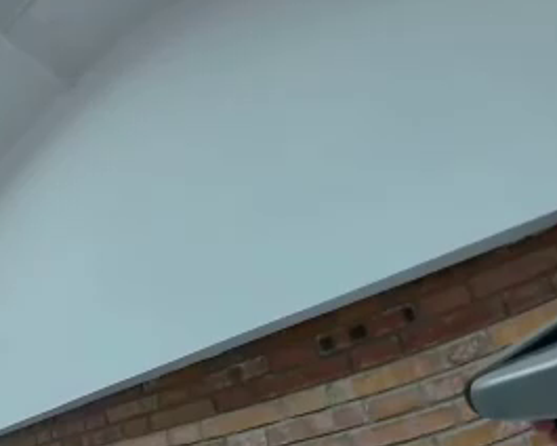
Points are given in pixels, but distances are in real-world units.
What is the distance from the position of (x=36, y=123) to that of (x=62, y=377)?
58.83 inches

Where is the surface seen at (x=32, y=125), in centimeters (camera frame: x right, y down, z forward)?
(-134.1, -65.3, 158.1)

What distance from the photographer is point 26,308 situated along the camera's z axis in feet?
3.025

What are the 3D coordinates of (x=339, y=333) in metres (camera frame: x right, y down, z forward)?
(0.140, 0.239, 0.671)

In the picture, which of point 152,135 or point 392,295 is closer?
point 392,295

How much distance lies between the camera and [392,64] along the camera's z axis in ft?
2.644

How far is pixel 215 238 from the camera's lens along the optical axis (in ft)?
2.404

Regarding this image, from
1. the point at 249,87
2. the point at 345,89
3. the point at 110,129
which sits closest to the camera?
the point at 345,89

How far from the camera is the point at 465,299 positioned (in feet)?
2.027

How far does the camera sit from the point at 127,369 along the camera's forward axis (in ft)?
2.150

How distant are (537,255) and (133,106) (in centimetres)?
129.7

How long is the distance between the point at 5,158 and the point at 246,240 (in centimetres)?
184.2

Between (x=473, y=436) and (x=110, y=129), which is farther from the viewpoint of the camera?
(x=110, y=129)

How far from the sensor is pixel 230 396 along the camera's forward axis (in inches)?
26.74

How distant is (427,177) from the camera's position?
63.1 centimetres

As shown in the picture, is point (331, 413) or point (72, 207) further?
point (72, 207)

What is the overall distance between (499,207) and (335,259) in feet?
1.076

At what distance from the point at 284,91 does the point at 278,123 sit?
0.113m

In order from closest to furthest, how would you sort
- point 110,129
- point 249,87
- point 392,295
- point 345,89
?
1. point 392,295
2. point 345,89
3. point 249,87
4. point 110,129

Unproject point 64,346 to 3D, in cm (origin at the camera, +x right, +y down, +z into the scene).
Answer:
(-64.3, 32.5, 77.0)

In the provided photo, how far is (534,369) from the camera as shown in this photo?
10.7 cm

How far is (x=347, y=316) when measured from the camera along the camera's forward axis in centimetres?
68.5

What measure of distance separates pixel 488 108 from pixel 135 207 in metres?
0.910
